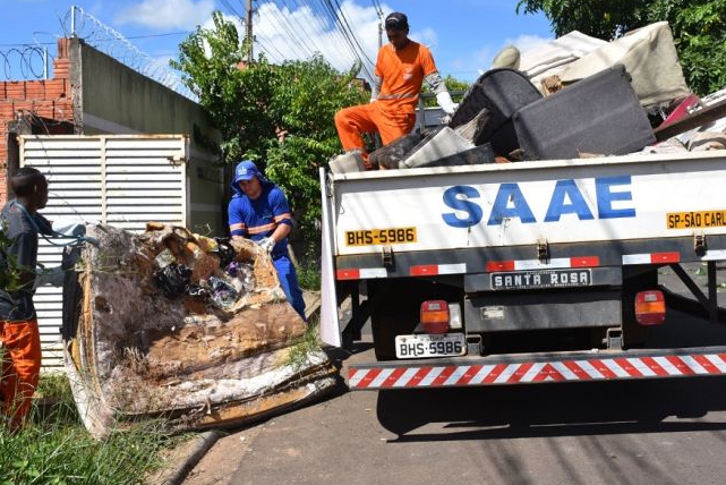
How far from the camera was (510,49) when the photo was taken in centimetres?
756

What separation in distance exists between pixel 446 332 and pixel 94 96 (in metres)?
5.60

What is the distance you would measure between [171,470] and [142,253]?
1846 millimetres

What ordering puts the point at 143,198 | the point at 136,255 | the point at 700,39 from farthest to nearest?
the point at 700,39, the point at 143,198, the point at 136,255

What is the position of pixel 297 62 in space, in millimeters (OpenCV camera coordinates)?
(-1224, -3347, 14601)

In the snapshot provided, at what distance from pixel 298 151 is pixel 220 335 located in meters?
7.31

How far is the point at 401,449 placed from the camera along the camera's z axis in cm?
506

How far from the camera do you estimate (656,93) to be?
6544 mm

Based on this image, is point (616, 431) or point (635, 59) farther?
point (635, 59)

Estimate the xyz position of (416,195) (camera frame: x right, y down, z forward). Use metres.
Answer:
(0.34, -0.30, 5.00)

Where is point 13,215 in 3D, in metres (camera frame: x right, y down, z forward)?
(-2.26, -0.17, 5.10)

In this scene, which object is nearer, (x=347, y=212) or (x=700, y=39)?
(x=347, y=212)

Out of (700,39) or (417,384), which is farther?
(700,39)

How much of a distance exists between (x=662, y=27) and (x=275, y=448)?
187 inches

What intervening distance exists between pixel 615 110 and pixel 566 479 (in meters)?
2.60

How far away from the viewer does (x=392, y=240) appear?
5037 millimetres

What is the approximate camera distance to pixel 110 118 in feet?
30.8

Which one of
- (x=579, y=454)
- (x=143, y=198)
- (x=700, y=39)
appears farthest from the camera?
(x=700, y=39)

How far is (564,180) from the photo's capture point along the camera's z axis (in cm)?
491

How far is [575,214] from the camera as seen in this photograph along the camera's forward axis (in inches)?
194

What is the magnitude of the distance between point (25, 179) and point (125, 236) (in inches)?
33.1

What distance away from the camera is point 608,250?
493 cm

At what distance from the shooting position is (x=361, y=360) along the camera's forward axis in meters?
7.39
